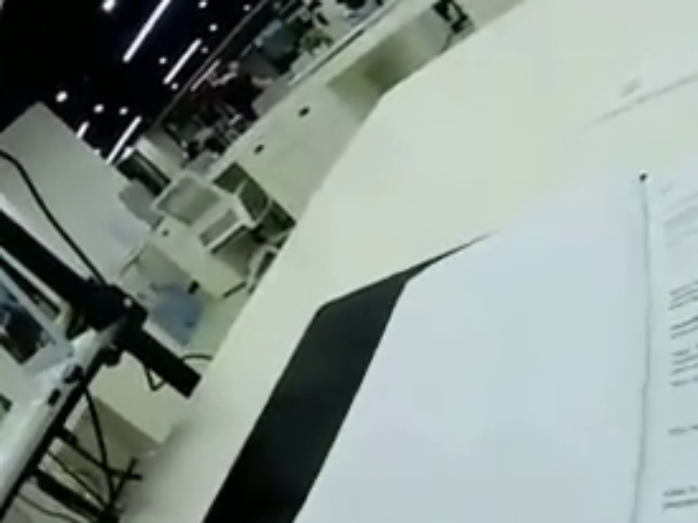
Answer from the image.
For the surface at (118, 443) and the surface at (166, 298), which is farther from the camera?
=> the surface at (166, 298)
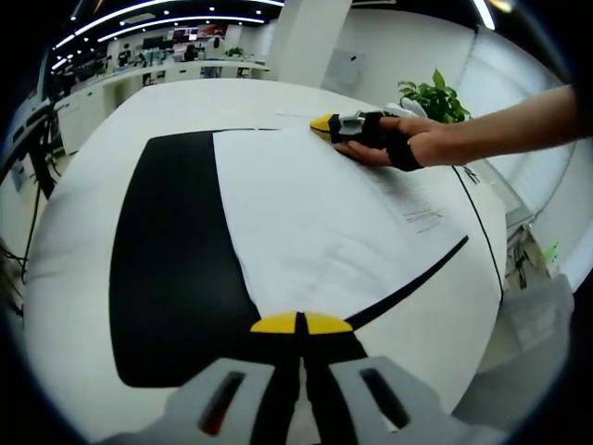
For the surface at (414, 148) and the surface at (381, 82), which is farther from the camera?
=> the surface at (381, 82)
